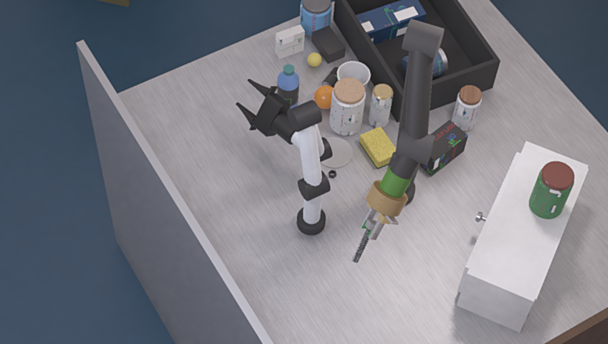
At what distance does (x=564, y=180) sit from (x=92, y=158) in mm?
1820

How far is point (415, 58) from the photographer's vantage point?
2261mm

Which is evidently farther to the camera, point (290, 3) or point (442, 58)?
point (290, 3)

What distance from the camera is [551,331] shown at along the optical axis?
270.4 centimetres

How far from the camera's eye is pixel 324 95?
3003 millimetres

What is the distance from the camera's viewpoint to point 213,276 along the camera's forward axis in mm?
2548

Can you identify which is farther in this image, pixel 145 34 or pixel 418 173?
pixel 145 34

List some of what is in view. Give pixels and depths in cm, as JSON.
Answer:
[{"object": "sponge", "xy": [377, 147], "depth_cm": 294.1}, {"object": "box", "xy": [391, 19], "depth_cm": 313.5}]

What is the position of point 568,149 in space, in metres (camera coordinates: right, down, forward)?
(0.708, -0.061, 3.004)

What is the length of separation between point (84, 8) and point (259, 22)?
2.152 ft

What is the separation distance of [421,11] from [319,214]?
73.2 cm

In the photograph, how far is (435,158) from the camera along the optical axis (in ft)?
9.45

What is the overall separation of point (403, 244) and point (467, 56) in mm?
645

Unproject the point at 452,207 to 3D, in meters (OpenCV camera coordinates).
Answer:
(0.381, 0.091, 2.889)

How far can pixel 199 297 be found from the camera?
2.79 metres

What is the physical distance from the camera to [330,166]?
115.74 inches

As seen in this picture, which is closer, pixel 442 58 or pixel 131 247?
pixel 442 58

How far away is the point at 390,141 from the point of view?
2.95 metres
